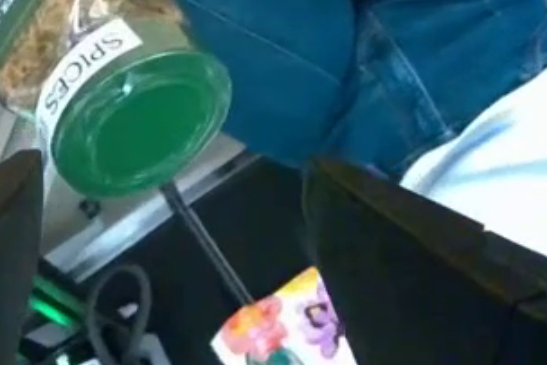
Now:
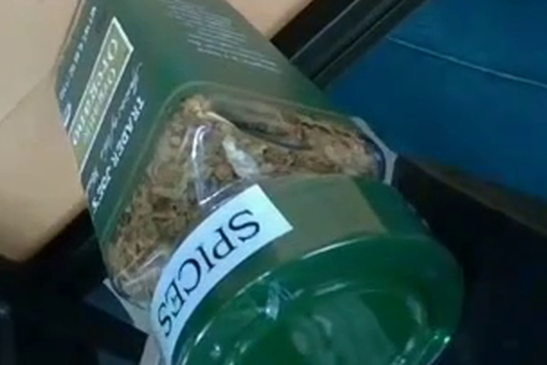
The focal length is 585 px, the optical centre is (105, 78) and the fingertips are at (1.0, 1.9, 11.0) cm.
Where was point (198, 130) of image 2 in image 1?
out of view
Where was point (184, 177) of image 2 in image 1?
[65, 17]
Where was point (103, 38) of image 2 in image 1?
out of view
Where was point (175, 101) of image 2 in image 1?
out of view
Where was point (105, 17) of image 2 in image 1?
out of view
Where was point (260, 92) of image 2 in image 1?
out of view
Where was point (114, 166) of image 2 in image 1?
[3, 13]
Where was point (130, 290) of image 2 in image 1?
[12, 101]
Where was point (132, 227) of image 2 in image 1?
[19, 55]
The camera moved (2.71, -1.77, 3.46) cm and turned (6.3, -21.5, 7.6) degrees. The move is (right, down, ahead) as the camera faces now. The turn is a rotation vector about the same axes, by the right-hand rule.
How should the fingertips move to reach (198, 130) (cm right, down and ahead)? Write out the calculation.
In image 1: out of view, so can't triangulate
Depth ≈ 9.6 cm
Right of the camera = (x − centre x) × depth / focal length = (198 − 105) × 9.6 / 585 = 1.5 cm
Down from the camera = (y − centre y) × depth / focal length = (130 − 78) × 9.6 / 585 = 0.9 cm
Offset = (right, down, depth) − fingertips = (1.5, 0.9, 9.6) − (1.0, 1.9, 11.0) = (0.5, -1.0, -1.4) cm
If I closed now, would that point be between the fingertips? maybe
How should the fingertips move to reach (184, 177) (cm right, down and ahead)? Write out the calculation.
In image 1: (65, 17)
Lens distortion: small
With the camera's turn undone = (65, 17) rotated by (-6.3, 21.5, -7.6) degrees = (286, 72)
Shift in y = 72 − 177 = -105 px
Pixels from centre = 72 − 78 = -6 px
Depth = (focal length × move down − pixels from centre × move ahead) / shift = (585 × (-1.77) − (-6) × 3.46) / (-105) = (-1035.45 − (-20.76)) / (-105) = -1014.69 / (-105) = 9.7 cm
Right of the camera = (x − centre x) × depth / focal length = (184 − 105) × 9.7 / 585 = 1.3 cm
Down from the camera = (y − centre y) × depth / focal length = (177 − 78) × 9.7 / 585 = 1.6 cm
Offset = (right, down, depth) − fingertips = (1.3, 1.6, 9.7) − (1.0, 1.9, 11.0) = (0.3, -0.3, -1.3) cm
If I closed now, would that point be between the fingertips? yes
